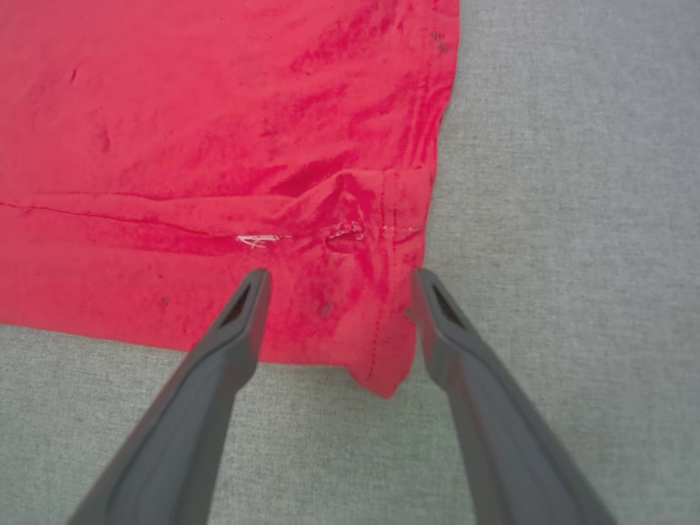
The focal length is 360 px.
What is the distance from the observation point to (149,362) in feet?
0.53

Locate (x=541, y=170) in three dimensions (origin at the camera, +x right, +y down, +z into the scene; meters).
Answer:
(0.092, -0.045, 0.175)

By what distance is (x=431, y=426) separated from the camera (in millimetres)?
153

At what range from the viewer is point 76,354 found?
0.16 meters

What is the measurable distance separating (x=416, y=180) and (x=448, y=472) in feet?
0.41

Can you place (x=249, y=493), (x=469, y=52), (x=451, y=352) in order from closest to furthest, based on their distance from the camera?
(x=451, y=352) < (x=249, y=493) < (x=469, y=52)

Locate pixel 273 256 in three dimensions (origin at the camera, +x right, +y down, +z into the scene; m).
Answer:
(-0.035, -0.003, 0.164)

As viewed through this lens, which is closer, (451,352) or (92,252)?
(451,352)

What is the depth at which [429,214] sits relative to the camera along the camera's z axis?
6.69 inches

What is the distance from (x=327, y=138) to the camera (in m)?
0.18

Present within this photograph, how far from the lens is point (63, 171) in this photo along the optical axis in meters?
0.18

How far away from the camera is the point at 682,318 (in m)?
0.16

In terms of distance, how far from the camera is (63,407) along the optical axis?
0.16m

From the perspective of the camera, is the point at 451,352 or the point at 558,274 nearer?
the point at 451,352

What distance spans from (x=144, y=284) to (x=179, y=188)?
5.1 centimetres

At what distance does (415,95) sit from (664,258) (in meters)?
0.14

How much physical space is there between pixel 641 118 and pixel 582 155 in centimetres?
4.0

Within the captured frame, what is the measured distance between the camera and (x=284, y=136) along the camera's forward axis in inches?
7.03

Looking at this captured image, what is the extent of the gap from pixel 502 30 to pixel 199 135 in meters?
0.17

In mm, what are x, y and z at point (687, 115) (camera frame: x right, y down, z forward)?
(173, -75, 182)

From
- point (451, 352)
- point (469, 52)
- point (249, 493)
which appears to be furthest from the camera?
point (469, 52)

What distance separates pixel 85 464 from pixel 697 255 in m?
0.30

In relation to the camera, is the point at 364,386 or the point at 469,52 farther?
the point at 469,52
